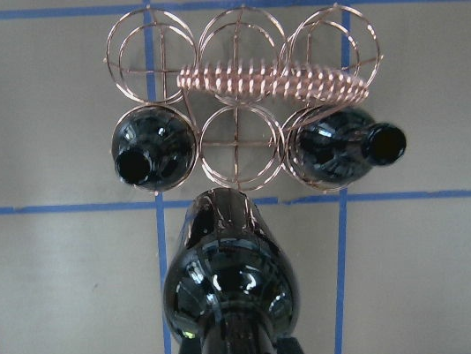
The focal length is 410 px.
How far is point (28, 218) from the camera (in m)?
0.536
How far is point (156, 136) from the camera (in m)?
0.328
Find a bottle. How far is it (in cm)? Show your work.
Pixel: (332, 150)
Opposite edges: (330, 115), (357, 178)
Size in pixels = √((357 − 330)² + (178 − 115)²) = 69 px
Real size ≈ 5.8 cm
Distance from the camera = focal length × real size / size in pixels = 410 × 5.8 / 69 = 34.5 cm
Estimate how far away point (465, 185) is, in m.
0.528
